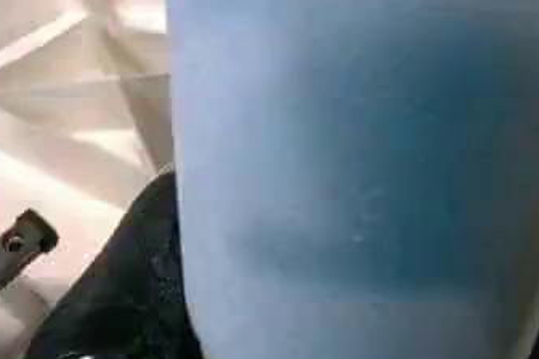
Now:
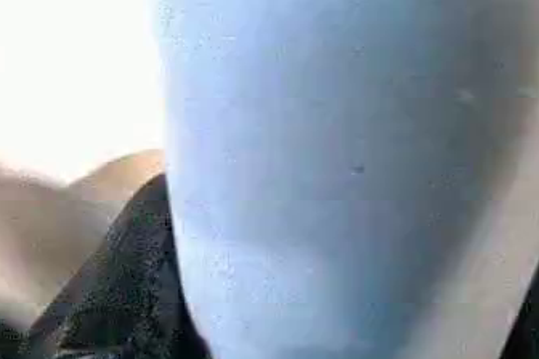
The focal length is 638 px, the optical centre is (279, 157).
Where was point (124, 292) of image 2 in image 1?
on the gripper
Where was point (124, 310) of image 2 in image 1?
on the gripper
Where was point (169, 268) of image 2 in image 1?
on the gripper
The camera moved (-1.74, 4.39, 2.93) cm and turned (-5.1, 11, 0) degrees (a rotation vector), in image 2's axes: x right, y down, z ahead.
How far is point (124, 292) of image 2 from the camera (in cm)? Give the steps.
Same point in image 1: it moves with the camera, so can't triangulate
Depth by eye ≈ 7.2 cm
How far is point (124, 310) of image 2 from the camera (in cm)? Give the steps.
Same point in image 1: it moves with the camera, so can't triangulate
Depth by eye ≈ 6.9 cm
